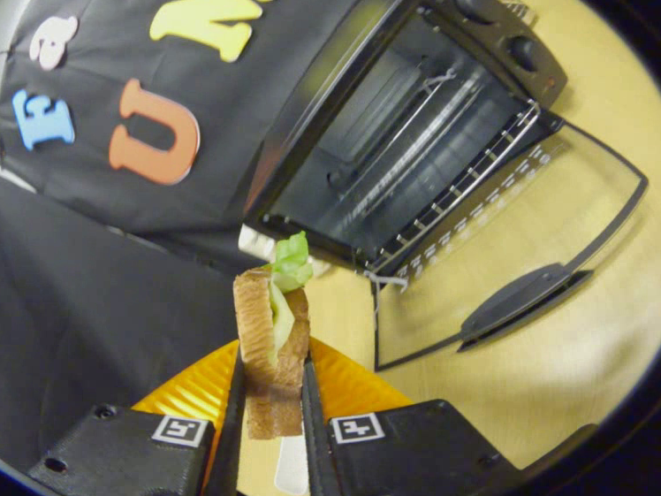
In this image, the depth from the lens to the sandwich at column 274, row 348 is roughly 11.7 cm.
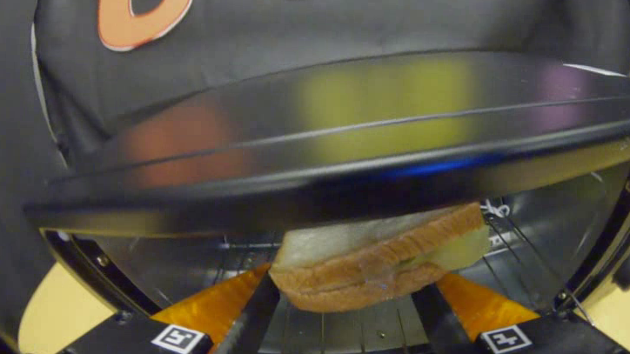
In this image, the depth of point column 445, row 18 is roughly 45.9 cm.
